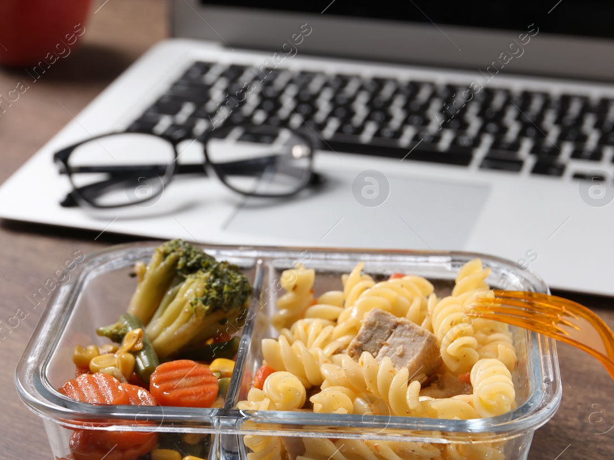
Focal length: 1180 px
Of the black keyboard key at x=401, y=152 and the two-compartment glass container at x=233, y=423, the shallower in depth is the two-compartment glass container.
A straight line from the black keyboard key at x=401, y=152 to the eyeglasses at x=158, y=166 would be 4.6 inches long.
